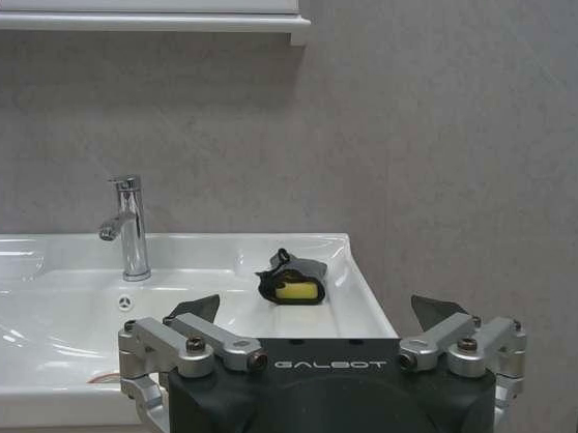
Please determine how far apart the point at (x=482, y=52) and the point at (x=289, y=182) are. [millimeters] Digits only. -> 450
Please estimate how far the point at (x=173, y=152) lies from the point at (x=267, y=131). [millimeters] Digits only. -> 188
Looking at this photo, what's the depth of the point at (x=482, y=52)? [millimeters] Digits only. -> 767
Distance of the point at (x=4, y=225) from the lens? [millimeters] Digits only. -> 812
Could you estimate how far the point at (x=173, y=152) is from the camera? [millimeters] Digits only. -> 791
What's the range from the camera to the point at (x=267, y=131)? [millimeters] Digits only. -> 787
